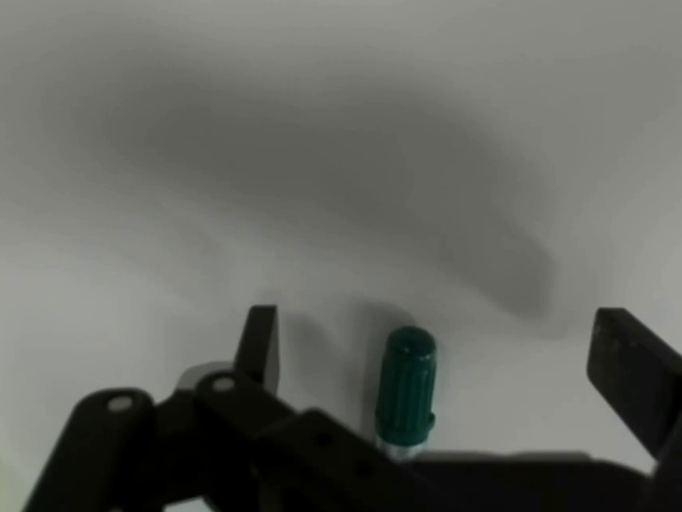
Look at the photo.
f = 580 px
> What is the distance between the point at column 251, row 406 and the point at column 89, row 134, measured point to point?
[1] 0.052 m
[2] 0.093 m
[2] 0.093 m
> Check whether the point at column 472, row 174 lies at a greater depth than the point at column 119, row 430.
[1] No
[2] Yes
[2] Yes
> Distance of the point at column 251, row 406 from the lens?
[1] 0.108 m
[2] 0.165 m
[1] 0.108 m
> Which is more close to camera, the point at column 89, row 134 or the point at column 560, row 420?
[1] the point at column 560, row 420
[2] the point at column 89, row 134
[2] the point at column 89, row 134
